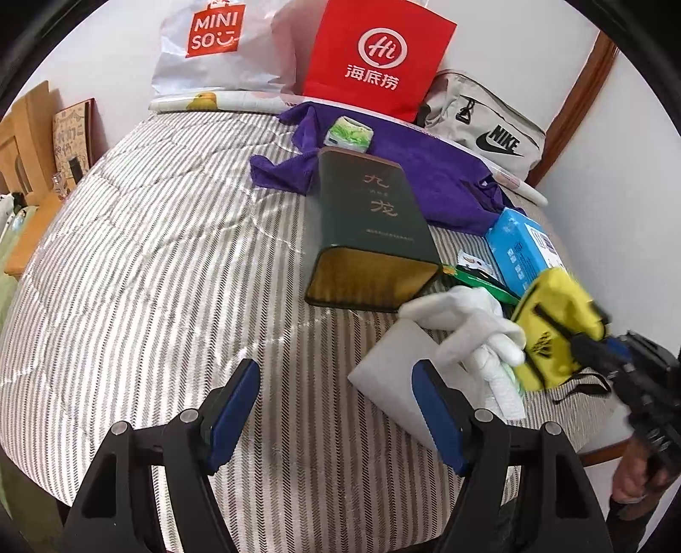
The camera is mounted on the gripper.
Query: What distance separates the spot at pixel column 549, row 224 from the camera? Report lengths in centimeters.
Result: approximately 48.3 centimeters
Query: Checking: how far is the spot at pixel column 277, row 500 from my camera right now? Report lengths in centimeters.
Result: approximately 11.2 centimeters
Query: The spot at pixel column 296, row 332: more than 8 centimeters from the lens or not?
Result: yes
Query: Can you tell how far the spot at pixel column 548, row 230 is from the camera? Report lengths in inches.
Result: approximately 17.8 inches
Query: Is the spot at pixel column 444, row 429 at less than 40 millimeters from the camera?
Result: no
